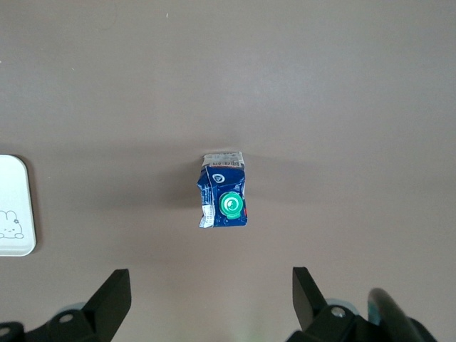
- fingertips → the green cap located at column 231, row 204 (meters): 0.204
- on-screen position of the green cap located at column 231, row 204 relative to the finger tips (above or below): above
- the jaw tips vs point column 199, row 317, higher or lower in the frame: higher
